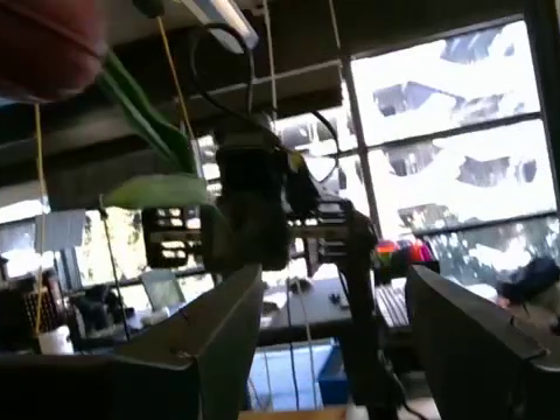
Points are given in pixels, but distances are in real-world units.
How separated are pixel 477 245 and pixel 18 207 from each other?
160.37 inches

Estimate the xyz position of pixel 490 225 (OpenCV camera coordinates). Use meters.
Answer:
(1.861, 0.139, 3.213)

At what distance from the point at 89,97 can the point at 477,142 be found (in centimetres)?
340.1

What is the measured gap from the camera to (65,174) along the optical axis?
3470 mm

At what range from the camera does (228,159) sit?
361mm

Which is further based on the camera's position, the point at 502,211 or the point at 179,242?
the point at 502,211

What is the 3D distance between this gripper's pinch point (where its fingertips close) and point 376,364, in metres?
0.596

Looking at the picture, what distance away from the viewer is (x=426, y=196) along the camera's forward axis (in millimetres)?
3274

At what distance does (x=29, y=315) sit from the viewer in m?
2.286

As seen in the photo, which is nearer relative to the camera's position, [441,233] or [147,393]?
[147,393]

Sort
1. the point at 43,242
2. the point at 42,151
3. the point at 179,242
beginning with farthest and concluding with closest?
the point at 42,151, the point at 43,242, the point at 179,242

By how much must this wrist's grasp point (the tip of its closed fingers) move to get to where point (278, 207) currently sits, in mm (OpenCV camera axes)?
(-18, -23, 226)

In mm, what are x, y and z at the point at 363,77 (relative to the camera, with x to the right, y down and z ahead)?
(734, -1160, 3277)

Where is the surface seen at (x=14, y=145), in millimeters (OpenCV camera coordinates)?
(-2323, -567, 3438)

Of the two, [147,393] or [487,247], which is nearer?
[147,393]

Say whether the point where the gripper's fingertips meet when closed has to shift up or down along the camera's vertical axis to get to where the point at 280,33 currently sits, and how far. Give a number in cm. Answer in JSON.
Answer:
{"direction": "up", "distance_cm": 143.3}

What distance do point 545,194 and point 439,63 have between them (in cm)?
148.5

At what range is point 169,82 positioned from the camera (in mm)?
3002

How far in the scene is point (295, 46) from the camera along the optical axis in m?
3.022

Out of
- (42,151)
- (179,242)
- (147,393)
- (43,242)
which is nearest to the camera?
(147,393)

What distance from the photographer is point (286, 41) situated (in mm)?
3027

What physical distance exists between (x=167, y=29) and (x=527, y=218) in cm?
337.1

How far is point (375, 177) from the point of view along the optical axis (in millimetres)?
3303

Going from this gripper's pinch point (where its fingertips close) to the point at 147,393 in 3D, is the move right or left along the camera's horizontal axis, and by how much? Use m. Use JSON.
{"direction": "left", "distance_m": 0.029}

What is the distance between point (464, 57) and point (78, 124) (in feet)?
11.153

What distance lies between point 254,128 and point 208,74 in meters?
2.807

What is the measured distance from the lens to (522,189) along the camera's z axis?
3.193 meters
